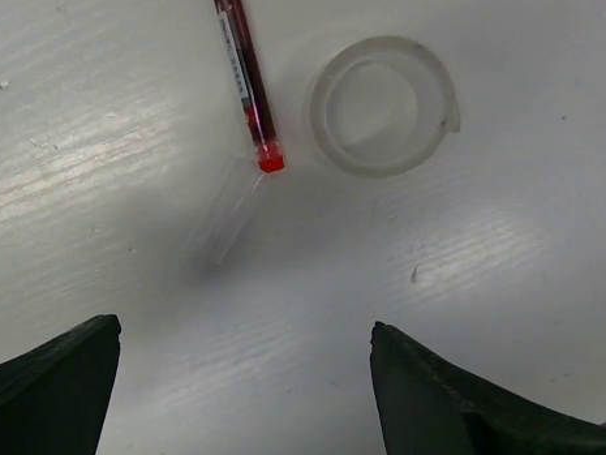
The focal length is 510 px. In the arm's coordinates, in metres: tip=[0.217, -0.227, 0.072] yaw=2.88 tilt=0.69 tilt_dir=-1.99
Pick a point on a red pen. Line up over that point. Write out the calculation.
Red pen: pixel (243, 77)
Where the gripper would land: (228, 285)
Offset right in the image ≈ 0.006 m
Offset up in the image ≈ 0.079 m
Image right, in the arm's axes = (cos(yaw), sin(yaw)) = (cos(2.88), sin(2.88)) = (-0.966, 0.259)
Image up, in the arm's axes = (-sin(yaw), cos(yaw)) = (-0.259, -0.966)
Move = offset right × image right + offset up × image up = 0.006 × (-0.966, 0.259) + 0.079 × (-0.259, -0.966) = (-0.026, -0.075) m
Target = tip + move = (0.217, -0.227) + (-0.026, -0.075) = (0.191, -0.302) m
Length of the move = √((-0.026)² + (-0.075)²) = 0.079 m
Already lined up (within 0.02 m)? 0.079 ≥ 0.02, so no
